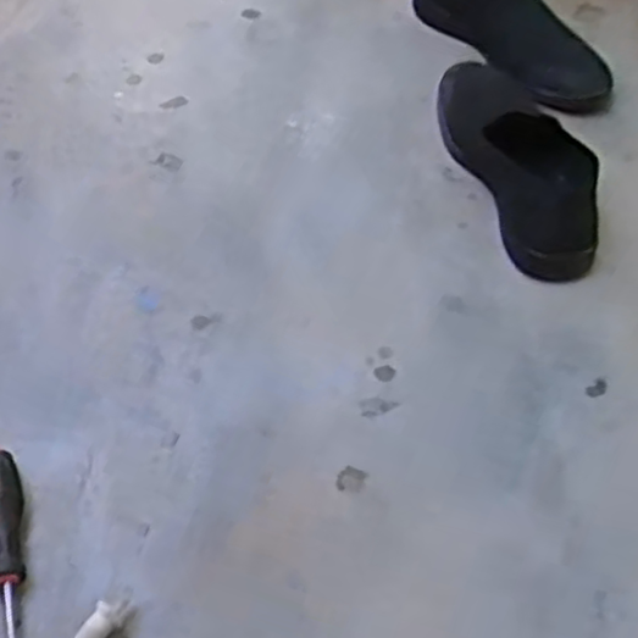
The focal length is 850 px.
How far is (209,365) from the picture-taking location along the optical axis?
0.675m

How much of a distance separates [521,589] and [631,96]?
1.759 feet

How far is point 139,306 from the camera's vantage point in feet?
2.347

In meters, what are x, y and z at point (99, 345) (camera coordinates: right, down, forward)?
(-0.179, 0.022, 0.689)

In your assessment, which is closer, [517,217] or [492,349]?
[492,349]

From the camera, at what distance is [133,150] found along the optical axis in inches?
33.21

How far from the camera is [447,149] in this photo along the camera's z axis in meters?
0.821

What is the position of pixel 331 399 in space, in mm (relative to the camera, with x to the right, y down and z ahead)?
(9, 62, 656)

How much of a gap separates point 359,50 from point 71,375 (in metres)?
0.524

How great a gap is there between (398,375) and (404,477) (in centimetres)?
9.3

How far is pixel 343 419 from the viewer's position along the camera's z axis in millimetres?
645

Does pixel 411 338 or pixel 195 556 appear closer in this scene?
pixel 195 556

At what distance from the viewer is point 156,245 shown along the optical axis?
76.4cm

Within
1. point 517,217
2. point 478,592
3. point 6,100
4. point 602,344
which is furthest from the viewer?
point 6,100

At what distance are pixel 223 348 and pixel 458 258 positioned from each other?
22.0 cm

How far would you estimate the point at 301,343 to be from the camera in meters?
0.691

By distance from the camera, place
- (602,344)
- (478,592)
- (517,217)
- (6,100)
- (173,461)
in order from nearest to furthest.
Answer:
(478,592) → (173,461) → (602,344) → (517,217) → (6,100)

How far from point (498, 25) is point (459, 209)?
0.244m

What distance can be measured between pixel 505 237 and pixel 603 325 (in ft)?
0.380

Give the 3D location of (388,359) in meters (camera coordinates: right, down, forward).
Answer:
(0.055, 0.032, 0.682)

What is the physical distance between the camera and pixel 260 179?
81.3 cm

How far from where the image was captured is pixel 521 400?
0.655 meters

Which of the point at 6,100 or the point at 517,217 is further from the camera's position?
the point at 6,100
